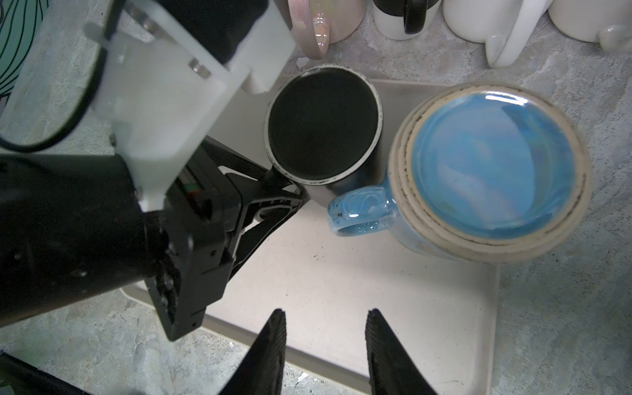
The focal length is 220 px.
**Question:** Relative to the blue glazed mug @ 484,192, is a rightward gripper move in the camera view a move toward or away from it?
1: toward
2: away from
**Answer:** 1

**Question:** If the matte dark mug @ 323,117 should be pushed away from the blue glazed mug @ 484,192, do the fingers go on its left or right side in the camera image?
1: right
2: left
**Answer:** 1

